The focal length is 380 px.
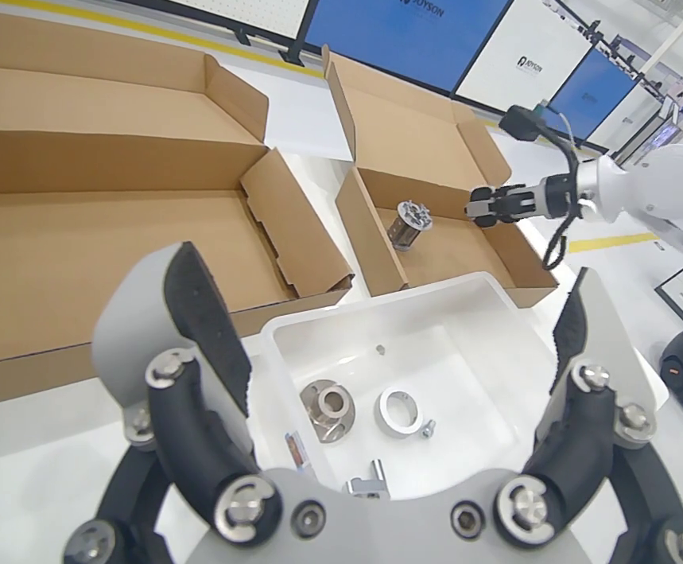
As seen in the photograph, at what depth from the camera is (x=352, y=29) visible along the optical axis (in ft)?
5.710

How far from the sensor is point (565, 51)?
2227mm

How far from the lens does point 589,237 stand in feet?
7.873

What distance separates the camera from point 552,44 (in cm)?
214.6

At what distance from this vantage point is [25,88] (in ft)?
1.395

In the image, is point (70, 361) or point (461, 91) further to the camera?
point (461, 91)

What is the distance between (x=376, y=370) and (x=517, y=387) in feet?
0.552

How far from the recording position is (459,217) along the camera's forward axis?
700 millimetres

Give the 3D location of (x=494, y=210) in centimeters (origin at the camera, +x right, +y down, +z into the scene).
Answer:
(19.5, -9.0, 46.3)

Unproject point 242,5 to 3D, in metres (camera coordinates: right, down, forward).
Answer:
(-0.437, -1.191, 1.574)

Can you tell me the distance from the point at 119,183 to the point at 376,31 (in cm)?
181.4

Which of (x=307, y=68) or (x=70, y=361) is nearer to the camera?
(x=70, y=361)

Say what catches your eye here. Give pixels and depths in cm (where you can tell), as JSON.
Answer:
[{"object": "white tray", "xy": [428, 300], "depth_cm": 41.3}, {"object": "metal ring", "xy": [398, 410]}, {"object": "flanged bushing", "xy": [327, 405], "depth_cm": 36.9}, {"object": "small bracket", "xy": [369, 480], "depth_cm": 33.4}]

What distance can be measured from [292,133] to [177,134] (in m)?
1.211

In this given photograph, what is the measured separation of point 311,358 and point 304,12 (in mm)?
1839

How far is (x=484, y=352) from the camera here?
467 millimetres

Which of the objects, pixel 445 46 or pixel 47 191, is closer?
pixel 47 191

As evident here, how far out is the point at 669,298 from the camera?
228.3cm
